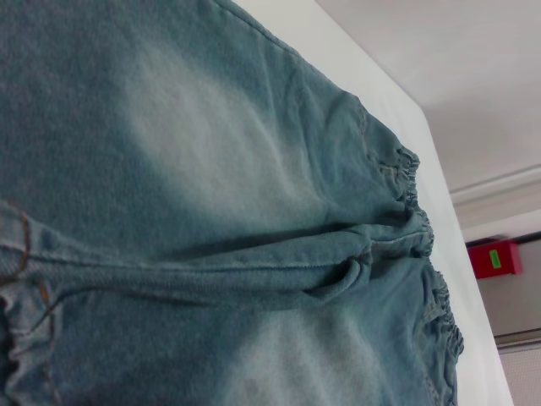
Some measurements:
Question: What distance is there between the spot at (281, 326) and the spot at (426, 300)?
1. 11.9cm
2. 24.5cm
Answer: 2. 24.5cm

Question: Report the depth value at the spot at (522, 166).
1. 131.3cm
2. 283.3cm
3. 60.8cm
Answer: 1. 131.3cm

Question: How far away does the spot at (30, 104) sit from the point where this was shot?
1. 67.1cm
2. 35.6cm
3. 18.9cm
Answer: 3. 18.9cm

